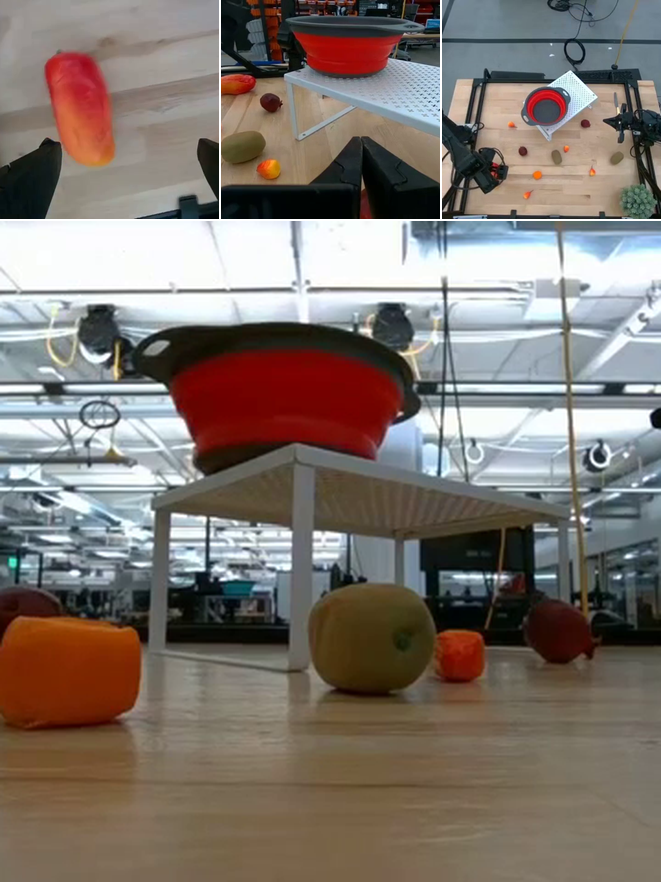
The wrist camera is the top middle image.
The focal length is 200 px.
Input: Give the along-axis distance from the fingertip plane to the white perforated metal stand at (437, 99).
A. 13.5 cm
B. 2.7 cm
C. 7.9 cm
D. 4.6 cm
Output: A.
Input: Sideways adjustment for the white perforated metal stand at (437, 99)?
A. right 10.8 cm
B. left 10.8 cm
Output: A.
